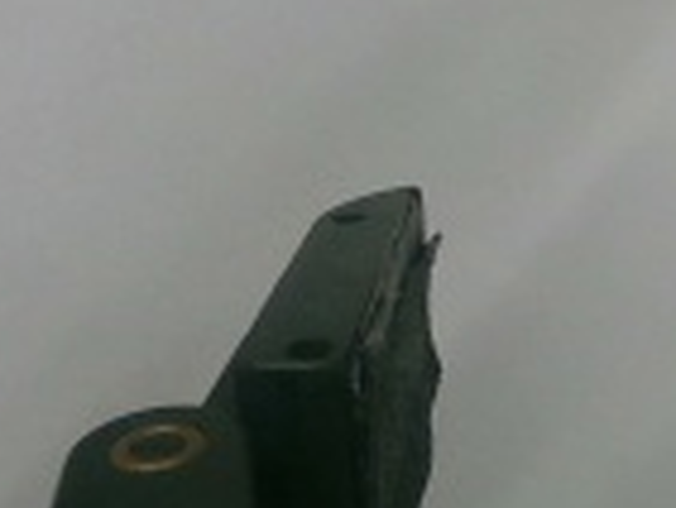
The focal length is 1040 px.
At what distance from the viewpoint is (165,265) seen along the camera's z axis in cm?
18.9

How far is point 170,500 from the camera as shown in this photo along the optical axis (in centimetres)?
7.2

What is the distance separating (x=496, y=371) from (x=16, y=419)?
0.259 ft

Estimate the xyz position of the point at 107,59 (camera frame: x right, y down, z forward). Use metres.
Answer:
(-0.040, -0.035, 0.202)

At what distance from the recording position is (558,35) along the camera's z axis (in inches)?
7.66

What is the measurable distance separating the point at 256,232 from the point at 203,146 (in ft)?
0.063

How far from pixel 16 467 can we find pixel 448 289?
0.076 metres

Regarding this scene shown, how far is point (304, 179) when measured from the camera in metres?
0.191

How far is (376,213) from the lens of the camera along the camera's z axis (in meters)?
0.105

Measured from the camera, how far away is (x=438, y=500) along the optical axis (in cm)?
17.2

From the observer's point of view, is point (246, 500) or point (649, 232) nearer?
point (246, 500)

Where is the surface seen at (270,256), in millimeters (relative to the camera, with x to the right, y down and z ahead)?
(-11, 1, 187)

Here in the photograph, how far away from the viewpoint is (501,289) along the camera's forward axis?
0.181m

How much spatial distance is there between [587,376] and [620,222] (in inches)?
1.14

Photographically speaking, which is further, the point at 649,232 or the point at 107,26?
the point at 107,26

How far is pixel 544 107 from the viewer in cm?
19.1

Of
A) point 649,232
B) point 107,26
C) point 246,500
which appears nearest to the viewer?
point 246,500

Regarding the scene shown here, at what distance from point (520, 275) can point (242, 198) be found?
0.051 metres

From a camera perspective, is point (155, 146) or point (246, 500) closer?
point (246, 500)

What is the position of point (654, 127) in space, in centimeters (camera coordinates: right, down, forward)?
(5.9, -2.4, 18.7)

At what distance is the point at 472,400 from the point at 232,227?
0.052 meters

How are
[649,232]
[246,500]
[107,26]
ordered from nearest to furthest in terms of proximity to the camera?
1. [246,500]
2. [649,232]
3. [107,26]

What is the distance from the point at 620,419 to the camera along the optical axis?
0.566 feet
